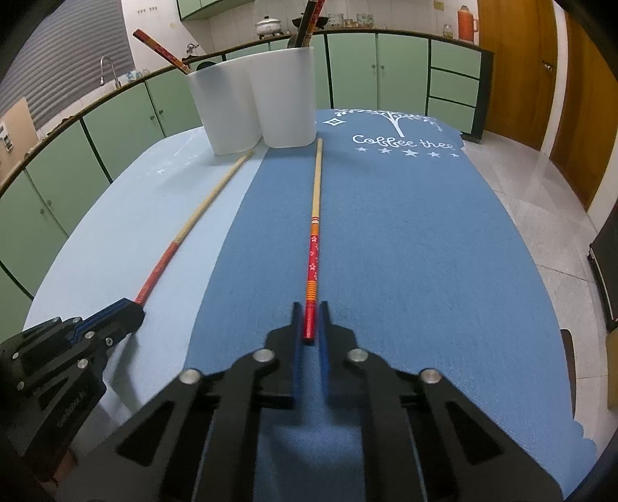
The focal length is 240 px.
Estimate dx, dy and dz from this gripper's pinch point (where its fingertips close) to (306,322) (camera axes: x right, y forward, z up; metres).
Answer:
(-0.003, -0.009, 0.000)

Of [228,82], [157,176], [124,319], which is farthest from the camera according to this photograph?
[157,176]

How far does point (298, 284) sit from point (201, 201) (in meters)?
0.142

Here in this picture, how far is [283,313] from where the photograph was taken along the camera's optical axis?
0.129m

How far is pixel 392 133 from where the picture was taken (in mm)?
272

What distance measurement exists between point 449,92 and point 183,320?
6.163 feet

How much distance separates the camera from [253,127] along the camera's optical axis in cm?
26.4

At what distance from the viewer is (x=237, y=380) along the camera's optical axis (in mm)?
64

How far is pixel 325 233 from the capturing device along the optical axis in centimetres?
16.6

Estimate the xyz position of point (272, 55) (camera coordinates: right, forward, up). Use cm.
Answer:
(-3.8, 17.5, 19.9)

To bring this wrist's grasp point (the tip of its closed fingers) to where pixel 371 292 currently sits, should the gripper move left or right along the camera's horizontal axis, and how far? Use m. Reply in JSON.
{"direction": "right", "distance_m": 0.035}

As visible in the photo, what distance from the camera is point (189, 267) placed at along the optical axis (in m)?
0.159

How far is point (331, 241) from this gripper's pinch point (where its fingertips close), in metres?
0.055

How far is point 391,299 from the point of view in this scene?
12.7cm

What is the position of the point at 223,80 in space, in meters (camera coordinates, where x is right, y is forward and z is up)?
(-0.095, 0.199, 0.192)

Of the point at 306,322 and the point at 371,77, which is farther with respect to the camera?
the point at 371,77

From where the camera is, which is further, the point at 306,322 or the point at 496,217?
the point at 496,217

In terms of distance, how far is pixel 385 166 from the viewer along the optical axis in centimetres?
21.8

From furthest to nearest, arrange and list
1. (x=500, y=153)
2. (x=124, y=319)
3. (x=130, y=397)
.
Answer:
(x=500, y=153), (x=124, y=319), (x=130, y=397)

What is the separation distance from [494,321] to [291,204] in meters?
0.173

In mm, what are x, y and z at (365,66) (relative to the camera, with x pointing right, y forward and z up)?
(396, 1266, 1321)

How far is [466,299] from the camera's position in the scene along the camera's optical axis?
12.0cm

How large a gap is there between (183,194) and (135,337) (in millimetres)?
165

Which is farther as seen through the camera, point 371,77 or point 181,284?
point 371,77

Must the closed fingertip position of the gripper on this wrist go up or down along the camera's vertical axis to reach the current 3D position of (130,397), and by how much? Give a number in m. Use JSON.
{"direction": "down", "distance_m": 0.054}

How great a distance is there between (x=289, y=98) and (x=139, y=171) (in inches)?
11.47

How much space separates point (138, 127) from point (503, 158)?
2.529m
